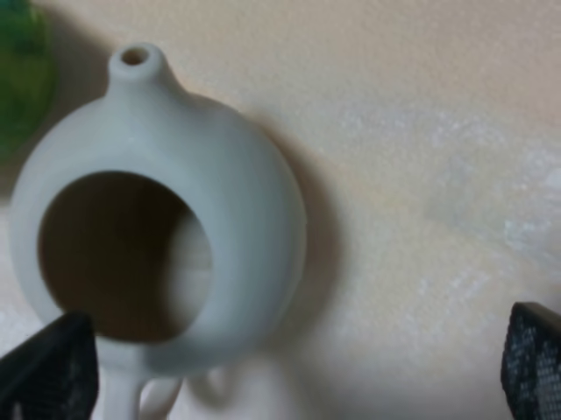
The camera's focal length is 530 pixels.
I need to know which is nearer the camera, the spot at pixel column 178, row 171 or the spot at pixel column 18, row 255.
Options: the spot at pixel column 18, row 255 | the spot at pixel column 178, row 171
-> the spot at pixel column 178, row 171
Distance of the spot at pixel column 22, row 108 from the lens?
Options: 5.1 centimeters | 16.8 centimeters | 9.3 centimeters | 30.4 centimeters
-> 16.8 centimeters
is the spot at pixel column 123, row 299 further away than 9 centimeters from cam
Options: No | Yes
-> Yes
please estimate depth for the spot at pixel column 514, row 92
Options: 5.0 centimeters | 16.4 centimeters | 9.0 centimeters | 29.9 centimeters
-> 16.4 centimeters
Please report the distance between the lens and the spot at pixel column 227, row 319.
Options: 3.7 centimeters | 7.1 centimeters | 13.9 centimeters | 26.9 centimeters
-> 13.9 centimeters
